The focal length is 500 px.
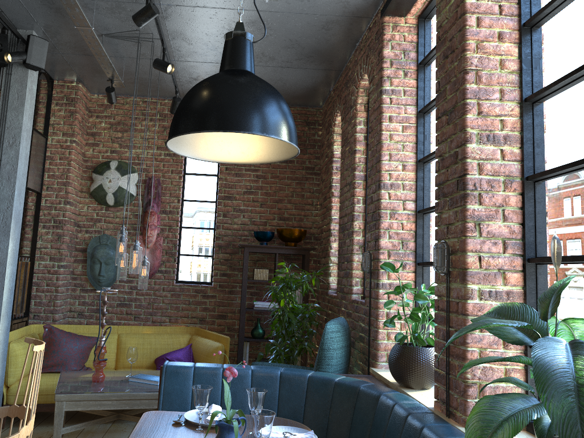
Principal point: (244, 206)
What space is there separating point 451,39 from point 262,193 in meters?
3.49

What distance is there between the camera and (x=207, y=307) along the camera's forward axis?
5.50 m

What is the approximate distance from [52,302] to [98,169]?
1.50 meters

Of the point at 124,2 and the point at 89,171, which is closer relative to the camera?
the point at 124,2

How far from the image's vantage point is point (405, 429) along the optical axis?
7.04 ft

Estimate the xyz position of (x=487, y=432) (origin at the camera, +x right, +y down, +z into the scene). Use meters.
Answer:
(0.65, 0.60, 1.33)

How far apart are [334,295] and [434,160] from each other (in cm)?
186

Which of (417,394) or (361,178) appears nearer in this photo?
(417,394)

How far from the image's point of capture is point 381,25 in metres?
3.55

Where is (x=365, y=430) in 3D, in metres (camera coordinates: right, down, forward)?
(0.61, 1.12, 2.52)

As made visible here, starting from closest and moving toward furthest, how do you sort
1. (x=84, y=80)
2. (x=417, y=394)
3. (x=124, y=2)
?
(x=417, y=394), (x=124, y=2), (x=84, y=80)

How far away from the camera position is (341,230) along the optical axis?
174 inches

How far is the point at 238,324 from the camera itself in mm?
5486

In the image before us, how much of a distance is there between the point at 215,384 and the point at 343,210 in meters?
2.06

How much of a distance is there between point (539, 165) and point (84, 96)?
473cm

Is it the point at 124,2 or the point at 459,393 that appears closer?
the point at 459,393

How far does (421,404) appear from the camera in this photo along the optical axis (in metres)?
2.33

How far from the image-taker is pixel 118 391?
3.54m

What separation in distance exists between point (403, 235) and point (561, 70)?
5.02ft

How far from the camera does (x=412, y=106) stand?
3438 millimetres

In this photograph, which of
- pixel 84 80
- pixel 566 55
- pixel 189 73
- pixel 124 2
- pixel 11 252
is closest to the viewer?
pixel 566 55

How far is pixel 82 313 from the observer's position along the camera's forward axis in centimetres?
545

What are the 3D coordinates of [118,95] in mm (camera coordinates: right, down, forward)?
(-1443, -1269, 5771)
